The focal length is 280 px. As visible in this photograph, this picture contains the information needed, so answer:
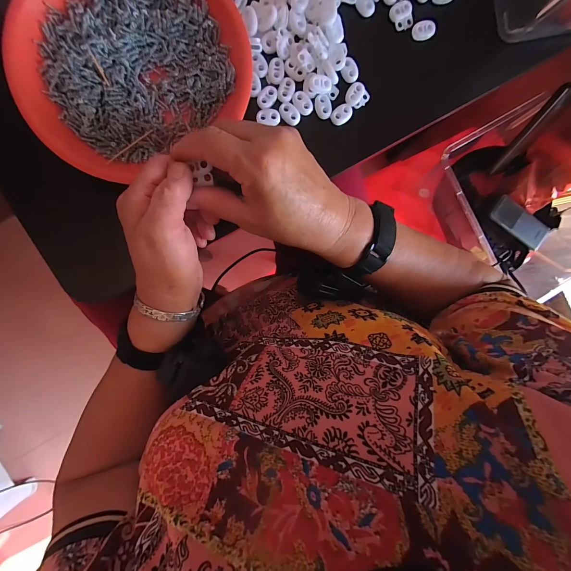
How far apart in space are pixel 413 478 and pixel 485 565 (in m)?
0.04

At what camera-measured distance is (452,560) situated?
118 millimetres

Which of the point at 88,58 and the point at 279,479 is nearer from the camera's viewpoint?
the point at 279,479

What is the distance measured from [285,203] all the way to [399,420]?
155 mm

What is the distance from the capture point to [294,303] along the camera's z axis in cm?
29.7

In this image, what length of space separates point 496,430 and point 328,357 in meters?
0.10

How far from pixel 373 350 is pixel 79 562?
22.9 cm

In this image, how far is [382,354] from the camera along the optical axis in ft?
0.65

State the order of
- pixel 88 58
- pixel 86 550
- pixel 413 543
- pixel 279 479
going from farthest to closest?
pixel 88 58 → pixel 86 550 → pixel 279 479 → pixel 413 543

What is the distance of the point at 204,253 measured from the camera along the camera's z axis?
972 mm

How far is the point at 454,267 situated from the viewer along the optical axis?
27.5 cm

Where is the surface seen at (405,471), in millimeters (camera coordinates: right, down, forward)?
(61, 94, 143)

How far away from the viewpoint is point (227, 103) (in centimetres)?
25.7

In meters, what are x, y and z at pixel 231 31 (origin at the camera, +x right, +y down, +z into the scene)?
(-0.047, -0.222, 0.249)

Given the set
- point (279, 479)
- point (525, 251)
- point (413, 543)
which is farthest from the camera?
point (525, 251)

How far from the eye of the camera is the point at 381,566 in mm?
124

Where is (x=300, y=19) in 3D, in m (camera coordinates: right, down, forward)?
(0.013, -0.243, 0.261)

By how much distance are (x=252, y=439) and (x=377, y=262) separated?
171 mm

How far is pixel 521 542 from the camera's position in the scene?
11.9 centimetres

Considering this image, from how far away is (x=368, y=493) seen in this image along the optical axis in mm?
147

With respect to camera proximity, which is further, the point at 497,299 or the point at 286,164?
the point at 497,299

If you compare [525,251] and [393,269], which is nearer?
[393,269]

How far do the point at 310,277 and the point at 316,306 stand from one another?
29mm
